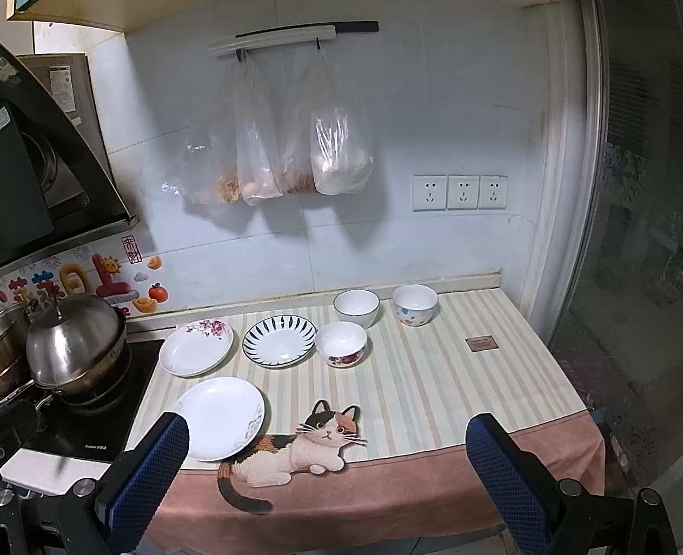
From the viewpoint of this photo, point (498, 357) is 28.1 inches away.
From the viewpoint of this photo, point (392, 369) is 28.0 inches away.
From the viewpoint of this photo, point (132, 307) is 34.6 inches away.
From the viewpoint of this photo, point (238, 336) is 33.5 inches away.
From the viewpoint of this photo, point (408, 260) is 35.4 inches away.
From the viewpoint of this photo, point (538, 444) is 19.8 inches away.
